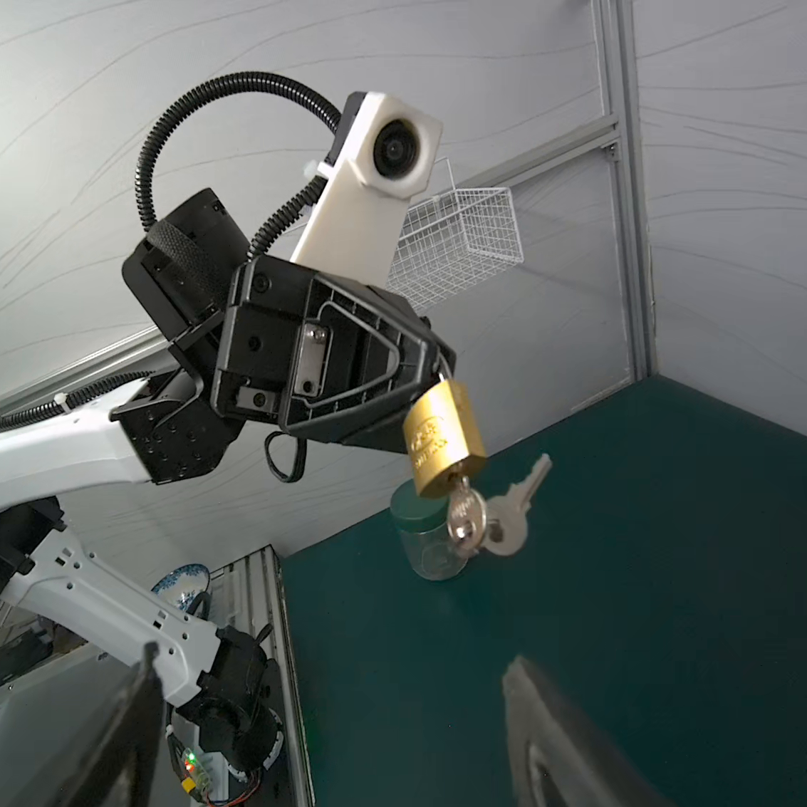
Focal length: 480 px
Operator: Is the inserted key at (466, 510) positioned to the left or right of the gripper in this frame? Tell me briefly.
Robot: From the hand's current position, the inserted key at (466, 510) is to the right.
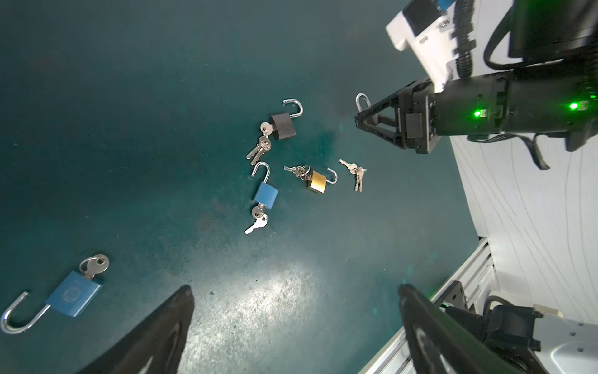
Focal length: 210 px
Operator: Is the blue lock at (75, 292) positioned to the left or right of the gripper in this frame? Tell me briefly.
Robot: From the hand's current position, the blue lock at (75, 292) is to the left.
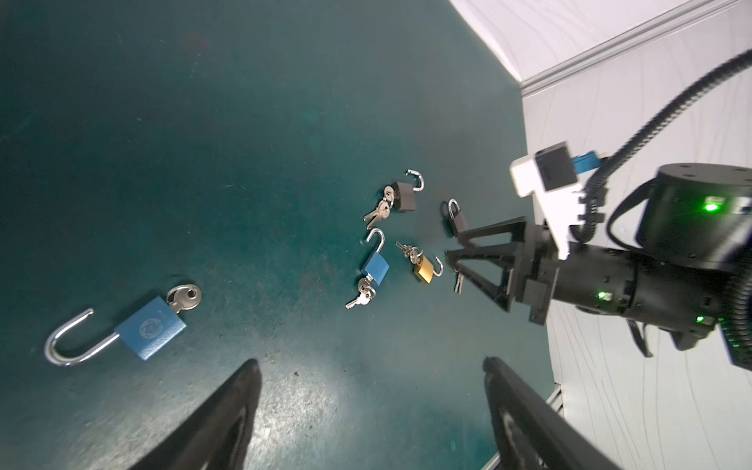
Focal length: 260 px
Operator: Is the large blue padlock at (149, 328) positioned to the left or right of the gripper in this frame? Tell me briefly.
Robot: From the hand's current position, the large blue padlock at (149, 328) is to the left.
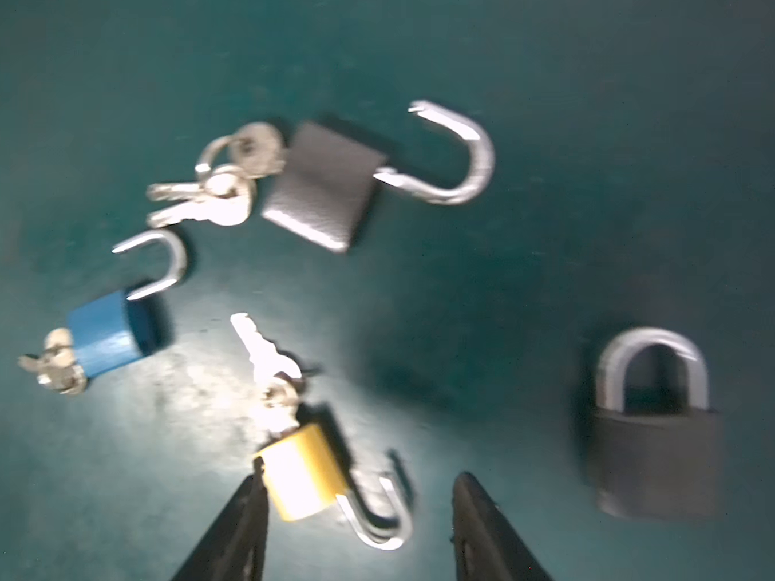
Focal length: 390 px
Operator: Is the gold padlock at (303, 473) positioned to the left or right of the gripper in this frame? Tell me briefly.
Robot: From the hand's current position, the gold padlock at (303, 473) is to the left.
